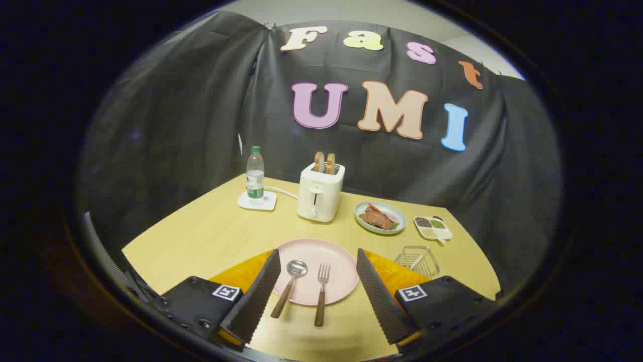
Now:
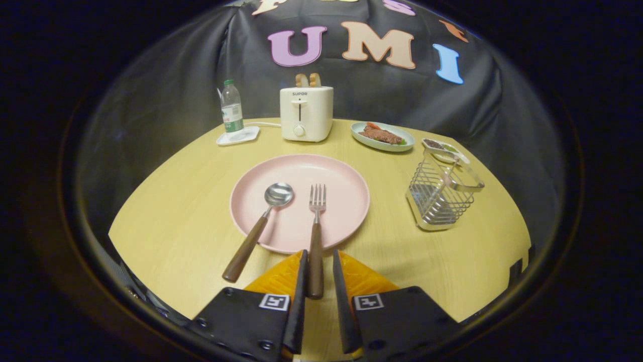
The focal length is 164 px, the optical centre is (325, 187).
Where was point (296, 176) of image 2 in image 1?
[309, 255]
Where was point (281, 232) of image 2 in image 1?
[297, 291]
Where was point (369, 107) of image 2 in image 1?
[374, 179]
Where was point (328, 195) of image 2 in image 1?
[331, 271]
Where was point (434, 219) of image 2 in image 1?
hidden
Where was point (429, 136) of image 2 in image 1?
[423, 210]
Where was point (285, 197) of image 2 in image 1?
[301, 271]
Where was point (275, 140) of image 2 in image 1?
[290, 212]
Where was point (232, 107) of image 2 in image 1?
[256, 176]
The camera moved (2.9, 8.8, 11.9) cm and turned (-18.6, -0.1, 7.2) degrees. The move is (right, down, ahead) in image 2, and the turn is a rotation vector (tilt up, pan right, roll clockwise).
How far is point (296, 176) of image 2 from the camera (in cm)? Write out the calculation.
In image 1: (309, 255)
Lens distortion: too large to triangulate
Estimated depth ≈ 29.2 cm
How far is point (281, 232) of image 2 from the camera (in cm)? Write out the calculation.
In image 1: (297, 291)
Lens distortion: too large to triangulate
Estimated depth ≈ 20.0 cm
